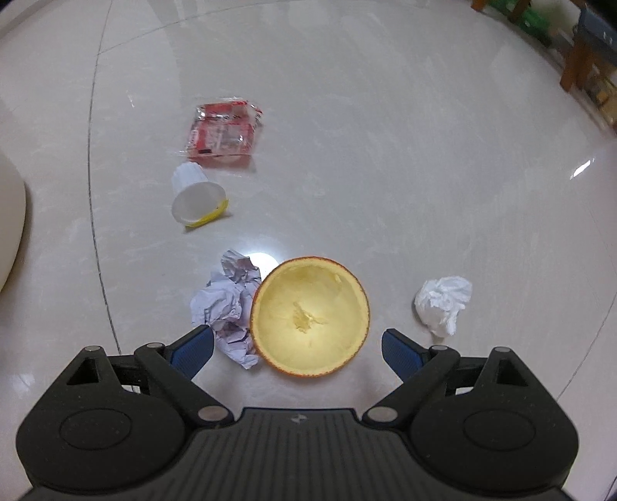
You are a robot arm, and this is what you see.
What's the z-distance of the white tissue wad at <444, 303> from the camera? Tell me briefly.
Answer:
It's 0.201 m away.
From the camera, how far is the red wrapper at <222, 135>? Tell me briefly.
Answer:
Looks like 0.258 m.
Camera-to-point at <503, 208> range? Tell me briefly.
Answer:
Somewhere near 0.272 m.
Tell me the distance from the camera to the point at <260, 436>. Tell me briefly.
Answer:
Its depth is about 0.051 m.
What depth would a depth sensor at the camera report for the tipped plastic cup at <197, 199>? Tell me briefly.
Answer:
It's about 0.213 m away.
